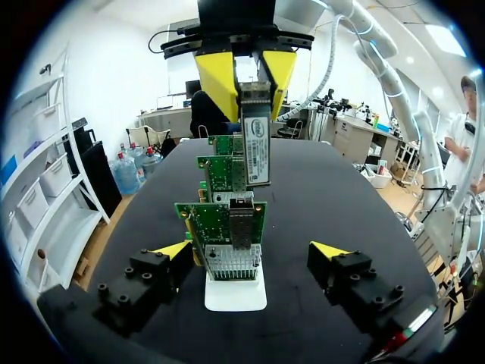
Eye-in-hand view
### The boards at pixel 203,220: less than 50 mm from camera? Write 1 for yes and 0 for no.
0

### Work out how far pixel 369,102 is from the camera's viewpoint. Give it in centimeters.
231.2 cm

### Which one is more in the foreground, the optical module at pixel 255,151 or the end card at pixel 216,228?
the optical module

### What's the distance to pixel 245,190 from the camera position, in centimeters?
19.0 cm

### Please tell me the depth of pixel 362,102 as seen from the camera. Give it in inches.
83.0 in

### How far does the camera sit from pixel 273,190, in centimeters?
37.5 cm

